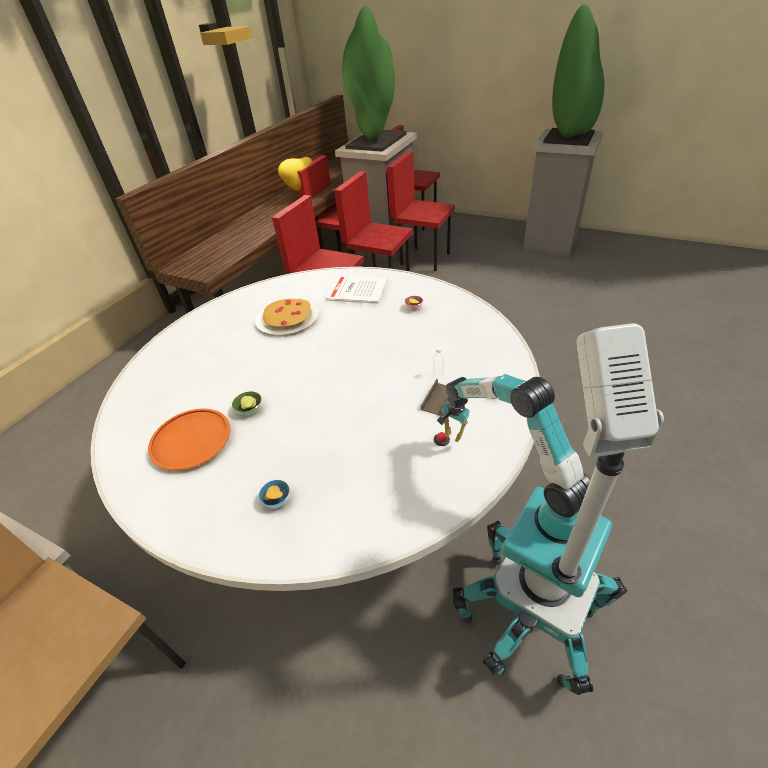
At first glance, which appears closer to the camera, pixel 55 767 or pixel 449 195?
pixel 55 767

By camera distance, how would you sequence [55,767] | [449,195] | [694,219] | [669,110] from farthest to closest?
[449,195], [694,219], [669,110], [55,767]

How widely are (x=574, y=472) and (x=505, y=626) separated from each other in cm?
111.7

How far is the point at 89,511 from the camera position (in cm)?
279.5

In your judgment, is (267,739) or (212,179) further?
(212,179)

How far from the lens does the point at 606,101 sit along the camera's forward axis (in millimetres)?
4251

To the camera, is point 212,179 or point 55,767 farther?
point 212,179

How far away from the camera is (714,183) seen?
168.62 inches

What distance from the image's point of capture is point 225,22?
410.1cm

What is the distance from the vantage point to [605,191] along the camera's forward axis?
4719 millimetres

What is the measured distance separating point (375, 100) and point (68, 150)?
2360 mm

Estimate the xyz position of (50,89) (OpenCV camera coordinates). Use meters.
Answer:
(-2.235, -1.974, 3.146)

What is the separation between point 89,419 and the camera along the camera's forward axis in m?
3.38

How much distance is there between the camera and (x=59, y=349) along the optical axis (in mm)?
3564

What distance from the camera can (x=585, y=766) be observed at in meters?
1.78

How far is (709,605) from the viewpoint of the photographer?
85.26 inches

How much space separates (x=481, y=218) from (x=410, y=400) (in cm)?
385.8

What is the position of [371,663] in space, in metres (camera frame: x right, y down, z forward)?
(-0.056, 1.244, 2.089)

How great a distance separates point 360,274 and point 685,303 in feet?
9.09

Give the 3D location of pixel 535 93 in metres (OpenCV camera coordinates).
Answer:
(1.437, -2.756, 4.453)

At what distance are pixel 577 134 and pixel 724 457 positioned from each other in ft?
9.52

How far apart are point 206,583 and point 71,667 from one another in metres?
0.77

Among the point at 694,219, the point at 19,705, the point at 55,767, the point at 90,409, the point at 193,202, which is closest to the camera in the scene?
the point at 19,705
